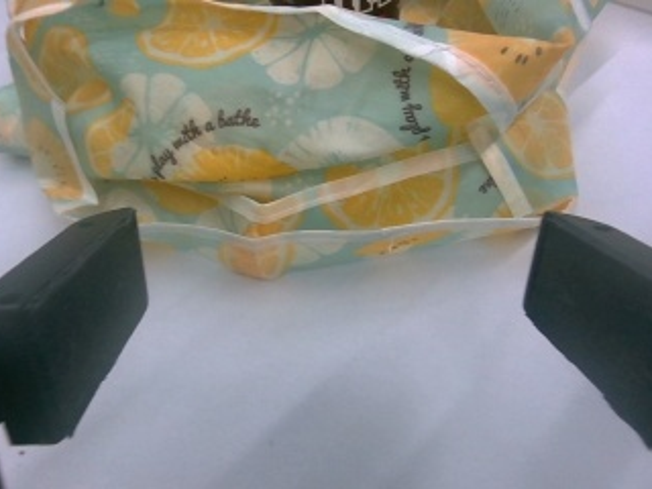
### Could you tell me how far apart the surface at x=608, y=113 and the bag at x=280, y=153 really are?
Looks like 6.2 inches.

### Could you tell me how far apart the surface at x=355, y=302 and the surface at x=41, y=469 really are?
Looks like 4.1 inches.

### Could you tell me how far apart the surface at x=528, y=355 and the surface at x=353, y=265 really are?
Looks like 2.4 inches.

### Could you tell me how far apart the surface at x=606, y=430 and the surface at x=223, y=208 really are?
Looks like 5.3 inches.

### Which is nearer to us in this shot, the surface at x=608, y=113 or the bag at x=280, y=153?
The nearer one is the bag at x=280, y=153.

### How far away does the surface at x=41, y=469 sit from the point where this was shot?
4.8 inches from the camera.

